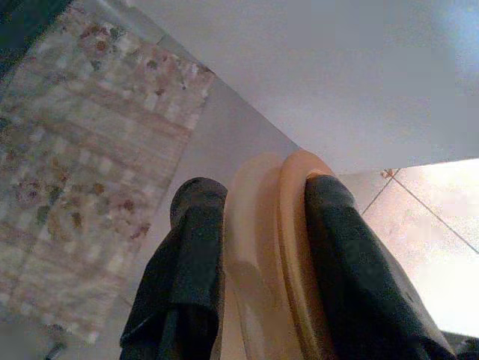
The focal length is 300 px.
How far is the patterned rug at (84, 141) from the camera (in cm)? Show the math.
Physical span ≈ 62.7 cm
Edges: (9, 308), (133, 35)
Span in the image = √((133 − 9)² + (308 − 35)²) = 300 px
Depth = focal length × physical span / span in the image = 300 × 62.7 / 300 = 62.7 cm
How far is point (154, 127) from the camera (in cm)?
64.7
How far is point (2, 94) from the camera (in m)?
0.63
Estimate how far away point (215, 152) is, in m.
0.66
